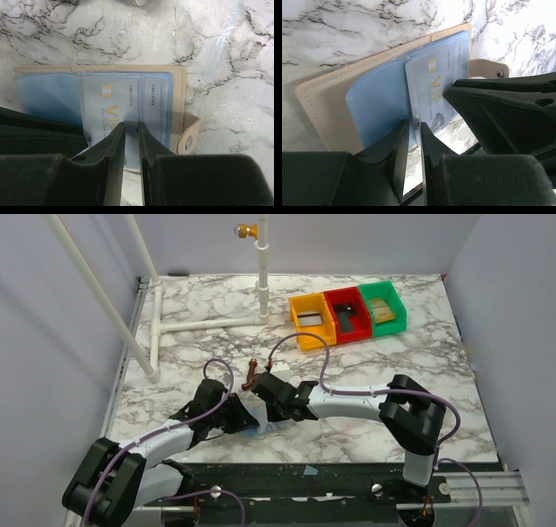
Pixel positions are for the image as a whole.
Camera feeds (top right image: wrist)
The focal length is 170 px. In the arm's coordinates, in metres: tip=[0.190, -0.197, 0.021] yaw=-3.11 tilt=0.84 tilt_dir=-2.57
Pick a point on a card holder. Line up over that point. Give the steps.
Card holder: pixel (322, 103)
Where the gripper would land: (410, 124)
Error right in the picture: about -0.062 m
Error up in the picture: about 0.041 m
Picture right, in the arm's axes = (cos(yaw), sin(yaw)) = (cos(-3.11), sin(-3.11)) = (-1.000, -0.032)
Picture up, in the arm's axes = (-sin(yaw), cos(yaw)) = (0.032, -1.000)
Move = error right * picture right + error up * picture up = -0.062 * (-1.000, -0.032) + 0.041 * (0.032, -1.000) = (0.063, -0.039) m
Target = tip + move = (0.190, -0.197) + (0.063, -0.039) = (0.253, -0.236) m
Length of the move = sqrt(0.063^2 + (-0.039)^2) = 0.074 m
Lined up before the move (within 0.02 m)? 0.074 >= 0.02, so no
